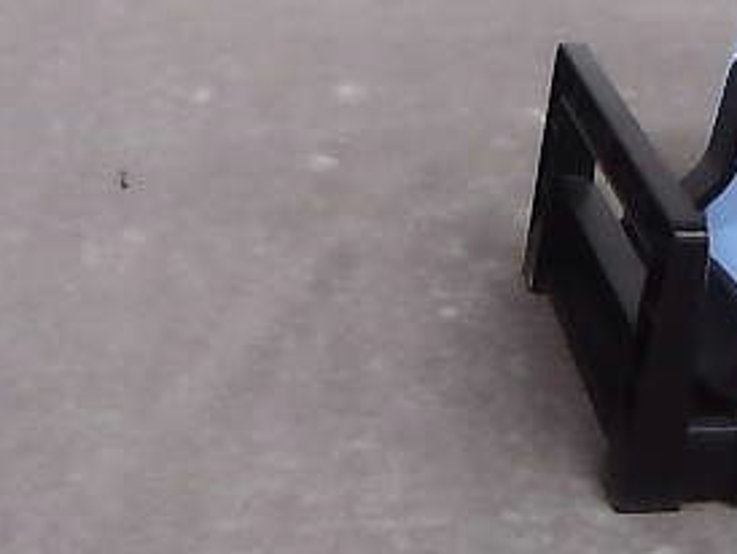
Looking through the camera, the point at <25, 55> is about 575 mm away.
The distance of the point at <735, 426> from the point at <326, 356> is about 118 mm.
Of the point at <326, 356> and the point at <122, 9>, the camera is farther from the point at <122, 9>.
